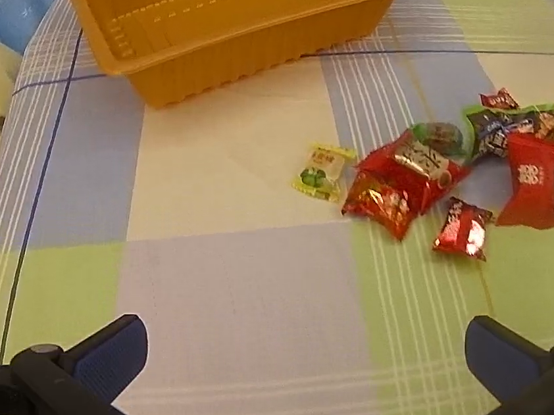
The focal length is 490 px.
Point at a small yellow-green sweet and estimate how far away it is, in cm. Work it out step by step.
Location: (323, 173)
Endpoints: (314, 198), (335, 146)
Apparent span = sqrt((335 - 314)^2 + (198 - 146)^2) = 56 px
Physical span ≈ 4.0 cm
Distance = focal length * physical span / apparent span = 490 * 4.0 / 56 = 35.0 cm
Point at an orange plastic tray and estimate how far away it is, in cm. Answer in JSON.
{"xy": [162, 77], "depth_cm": 33.9}
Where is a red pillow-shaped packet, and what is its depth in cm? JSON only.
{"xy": [533, 186], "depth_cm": 30.7}
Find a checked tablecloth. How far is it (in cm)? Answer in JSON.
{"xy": [254, 298], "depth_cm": 28.6}
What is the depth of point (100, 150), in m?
0.35
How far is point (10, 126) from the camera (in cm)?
37.1
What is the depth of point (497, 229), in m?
0.32
